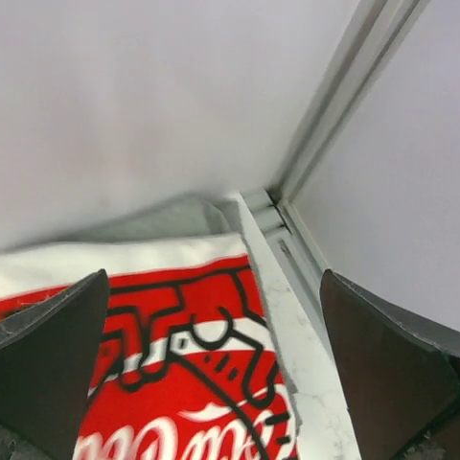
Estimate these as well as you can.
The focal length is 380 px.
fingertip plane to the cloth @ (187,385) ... 1.9 centimeters
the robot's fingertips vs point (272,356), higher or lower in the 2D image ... Higher
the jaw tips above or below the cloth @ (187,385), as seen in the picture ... Above
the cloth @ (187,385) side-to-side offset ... Left 2.3 centimeters
